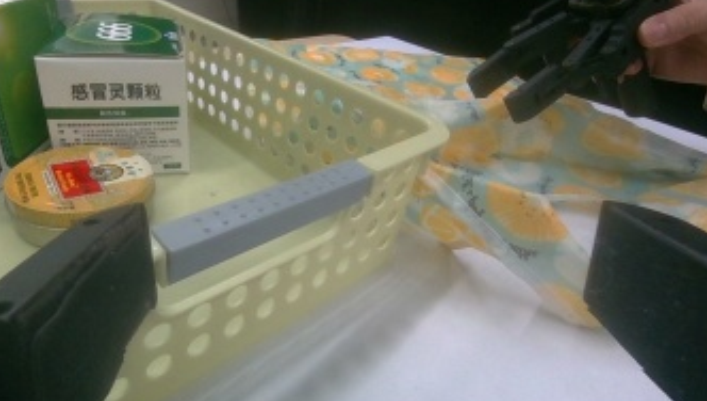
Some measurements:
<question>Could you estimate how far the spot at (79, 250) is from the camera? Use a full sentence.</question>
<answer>Relative to the camera, the spot at (79, 250) sits at a depth of 7.1 cm.</answer>
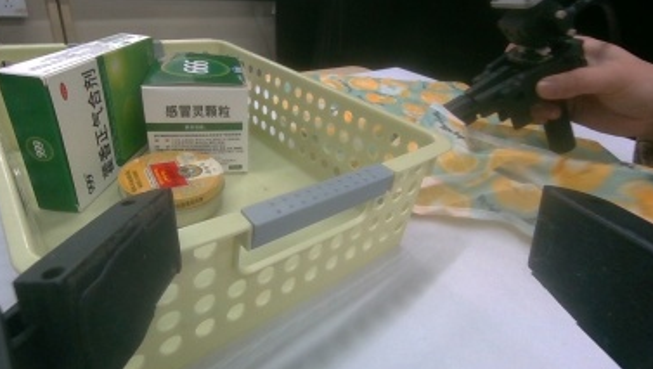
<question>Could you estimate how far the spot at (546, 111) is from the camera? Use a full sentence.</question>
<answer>Relative to the camera, the spot at (546, 111) sits at a depth of 33.6 cm.</answer>
